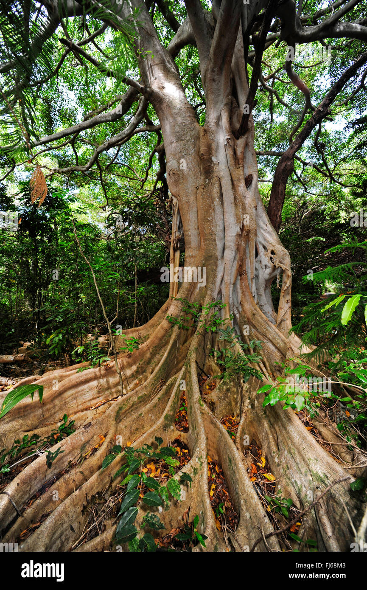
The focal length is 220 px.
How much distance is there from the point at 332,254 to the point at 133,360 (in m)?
5.24

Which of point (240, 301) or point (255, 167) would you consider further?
point (255, 167)

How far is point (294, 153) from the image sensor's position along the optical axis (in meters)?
3.84

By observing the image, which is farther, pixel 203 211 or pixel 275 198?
pixel 275 198

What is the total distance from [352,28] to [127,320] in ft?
19.7

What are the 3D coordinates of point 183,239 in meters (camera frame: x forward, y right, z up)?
(4.02, 0.01, 0.99)

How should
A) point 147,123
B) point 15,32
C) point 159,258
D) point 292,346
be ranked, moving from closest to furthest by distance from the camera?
point 15,32
point 292,346
point 159,258
point 147,123

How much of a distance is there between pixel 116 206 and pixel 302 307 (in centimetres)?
433

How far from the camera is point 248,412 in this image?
7.25 feet

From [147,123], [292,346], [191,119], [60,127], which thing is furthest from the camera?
[60,127]

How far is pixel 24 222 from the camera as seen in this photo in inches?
140

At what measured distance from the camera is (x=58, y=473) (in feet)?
6.02

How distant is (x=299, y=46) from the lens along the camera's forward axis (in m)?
5.70

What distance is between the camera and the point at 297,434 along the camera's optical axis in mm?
1830

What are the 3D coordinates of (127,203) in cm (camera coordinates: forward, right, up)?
(440, -110, 178)

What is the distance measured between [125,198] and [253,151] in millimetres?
2786

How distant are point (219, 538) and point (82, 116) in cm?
891

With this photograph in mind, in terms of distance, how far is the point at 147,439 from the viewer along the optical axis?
78.8 inches

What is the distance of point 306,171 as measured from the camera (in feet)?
28.7

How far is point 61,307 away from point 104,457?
7.14ft

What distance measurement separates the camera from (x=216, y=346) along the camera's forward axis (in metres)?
2.87

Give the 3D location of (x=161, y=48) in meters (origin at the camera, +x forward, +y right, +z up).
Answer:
(3.69, -0.36, 4.05)

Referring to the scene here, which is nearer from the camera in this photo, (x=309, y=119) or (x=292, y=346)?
(x=292, y=346)
